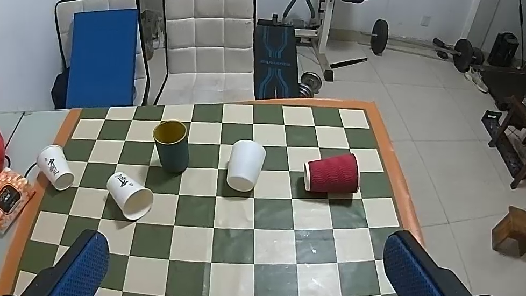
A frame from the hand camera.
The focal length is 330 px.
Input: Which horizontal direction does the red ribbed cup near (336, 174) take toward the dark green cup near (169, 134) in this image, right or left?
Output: left
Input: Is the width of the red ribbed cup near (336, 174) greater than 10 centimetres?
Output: nope
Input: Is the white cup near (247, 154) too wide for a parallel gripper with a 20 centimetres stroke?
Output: nope
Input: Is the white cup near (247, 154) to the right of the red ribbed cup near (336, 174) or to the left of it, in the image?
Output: left
